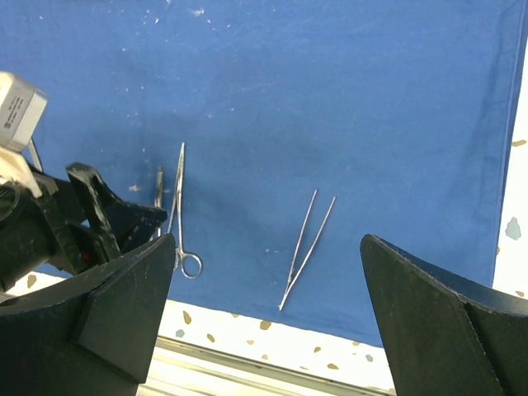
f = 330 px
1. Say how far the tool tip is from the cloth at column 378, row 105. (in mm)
219 mm
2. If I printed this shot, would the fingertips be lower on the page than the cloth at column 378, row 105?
yes
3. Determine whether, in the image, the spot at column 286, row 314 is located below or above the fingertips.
below
